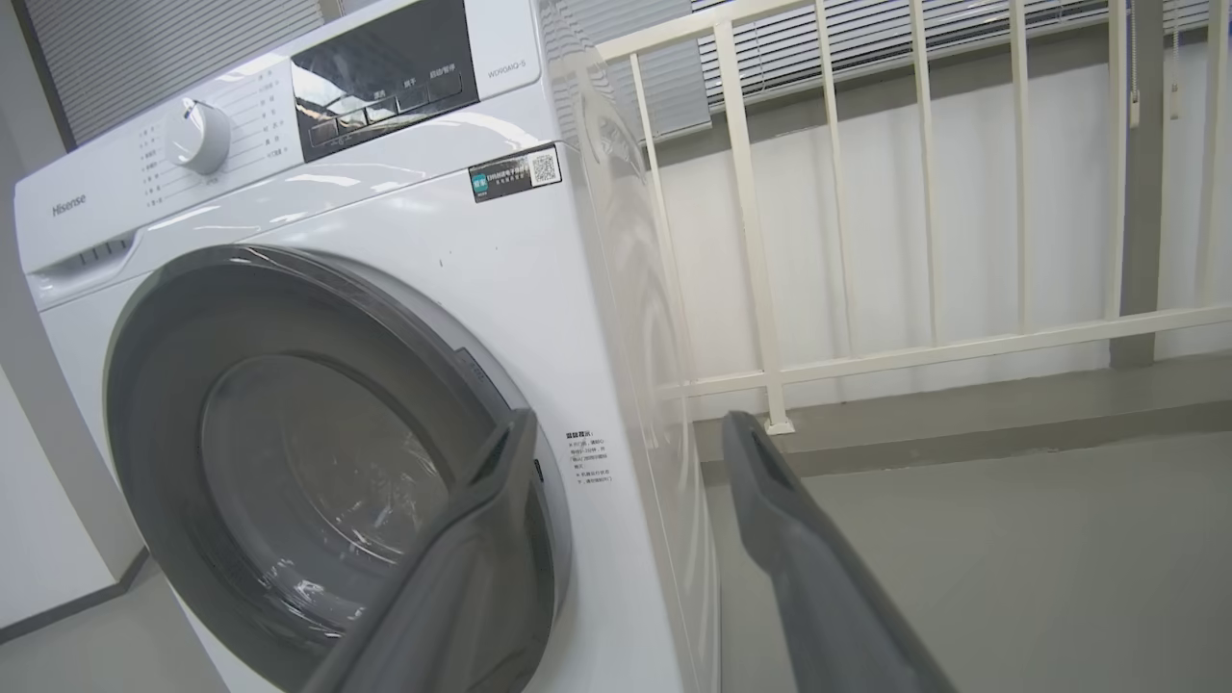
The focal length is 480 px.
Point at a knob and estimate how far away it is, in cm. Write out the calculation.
Position in the image: (197, 136)
Edge pixels: (184, 167), (209, 105)
Size in the image = √((209 − 184)² + (167 − 105)²) = 67 px
Real size ≈ 5.3 cm
Depth = focal length × real size ÷ size in the image = 480 × 5.3 ÷ 67 = 38.0 cm
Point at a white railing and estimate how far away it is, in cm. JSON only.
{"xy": [860, 364], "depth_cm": 106.0}
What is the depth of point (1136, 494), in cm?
78.8
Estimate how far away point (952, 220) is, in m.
0.971
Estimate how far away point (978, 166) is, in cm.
93.2
